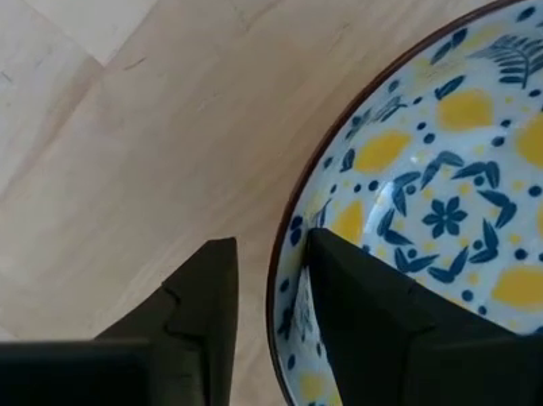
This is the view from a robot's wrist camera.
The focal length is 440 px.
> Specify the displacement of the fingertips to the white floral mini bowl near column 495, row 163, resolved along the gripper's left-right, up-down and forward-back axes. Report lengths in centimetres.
6.5 centimeters right, then 1.4 centimeters up, then 1.9 centimeters forward
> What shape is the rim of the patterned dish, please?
It looks round.
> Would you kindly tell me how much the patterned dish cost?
I'm sorry, but I can't tell its price from the photo.
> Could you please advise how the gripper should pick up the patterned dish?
Please grip it gently by the rim, with one finger on each side of the edge, and lift it slowly.
